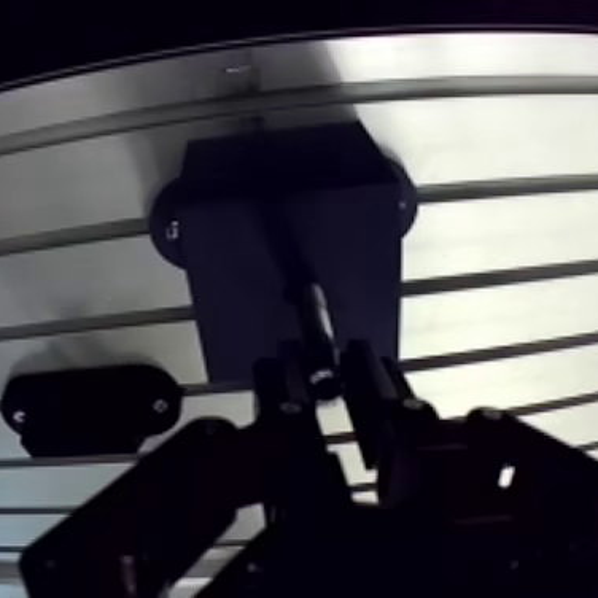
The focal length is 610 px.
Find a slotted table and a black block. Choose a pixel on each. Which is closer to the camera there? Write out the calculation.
Slotted table: pixel (579, 126), depth ≈ 23.9 cm
Black block: pixel (239, 207), depth ≈ 19.4 cm
Depths: 19.4 < 23.9
Answer: black block
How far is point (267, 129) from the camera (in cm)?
24.7
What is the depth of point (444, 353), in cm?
31.3
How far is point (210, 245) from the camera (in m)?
0.201
